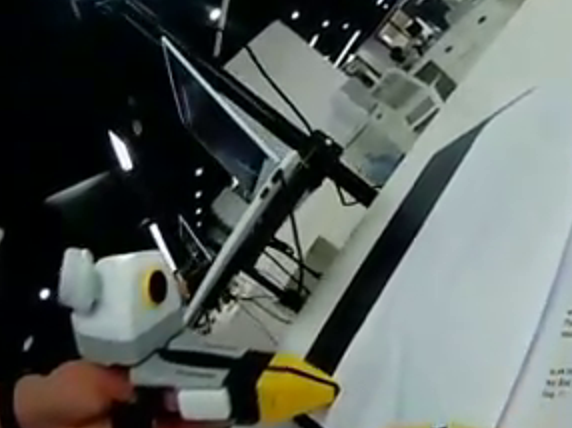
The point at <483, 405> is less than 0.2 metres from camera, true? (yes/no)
yes
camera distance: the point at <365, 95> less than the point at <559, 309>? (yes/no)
no
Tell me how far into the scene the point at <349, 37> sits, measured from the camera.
5.30 metres
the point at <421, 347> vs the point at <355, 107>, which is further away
the point at <355, 107>
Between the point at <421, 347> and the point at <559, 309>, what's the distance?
0.08 metres
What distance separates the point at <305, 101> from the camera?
4.55 metres
